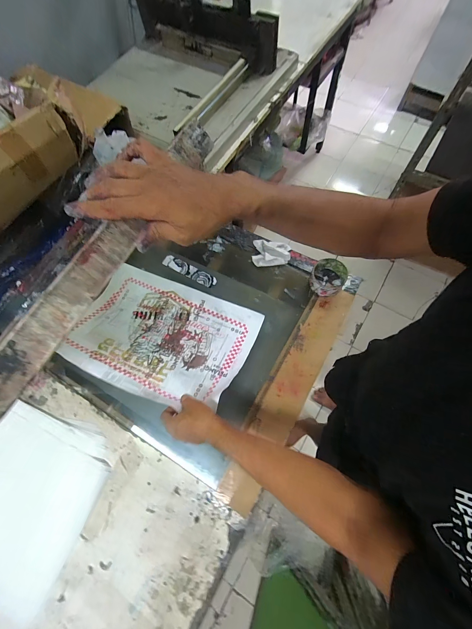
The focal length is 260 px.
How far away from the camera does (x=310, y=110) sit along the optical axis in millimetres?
1352

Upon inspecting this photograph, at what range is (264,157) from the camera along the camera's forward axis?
4.826 ft

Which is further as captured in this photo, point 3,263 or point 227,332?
point 3,263

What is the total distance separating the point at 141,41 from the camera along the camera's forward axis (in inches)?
40.20

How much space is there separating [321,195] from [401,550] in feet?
1.28

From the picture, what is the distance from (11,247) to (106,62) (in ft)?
2.98

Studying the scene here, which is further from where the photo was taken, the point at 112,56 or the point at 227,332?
the point at 112,56

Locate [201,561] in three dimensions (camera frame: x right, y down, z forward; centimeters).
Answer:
(-6.3, 45.9, 47.6)

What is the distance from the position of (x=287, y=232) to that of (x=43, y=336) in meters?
0.29

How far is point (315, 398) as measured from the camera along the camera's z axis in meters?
1.26

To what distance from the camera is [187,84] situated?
0.89m

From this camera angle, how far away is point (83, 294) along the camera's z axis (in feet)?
0.87

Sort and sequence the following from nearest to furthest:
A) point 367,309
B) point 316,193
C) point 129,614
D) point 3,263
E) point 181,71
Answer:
point 316,193 → point 129,614 → point 3,263 → point 181,71 → point 367,309

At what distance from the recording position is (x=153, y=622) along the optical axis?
1.474 ft

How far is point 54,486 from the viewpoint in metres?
0.61

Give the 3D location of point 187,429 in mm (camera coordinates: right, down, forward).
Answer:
(-81, 193, 429)

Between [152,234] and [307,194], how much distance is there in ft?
0.64

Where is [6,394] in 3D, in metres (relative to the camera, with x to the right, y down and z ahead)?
(-0.212, 0.074, 0.236)

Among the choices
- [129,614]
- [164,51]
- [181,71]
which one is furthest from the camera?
[164,51]

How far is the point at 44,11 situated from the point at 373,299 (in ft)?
6.00

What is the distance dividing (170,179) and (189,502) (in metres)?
0.57

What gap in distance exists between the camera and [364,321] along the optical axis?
4.554ft

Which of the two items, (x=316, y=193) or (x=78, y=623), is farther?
(x=78, y=623)
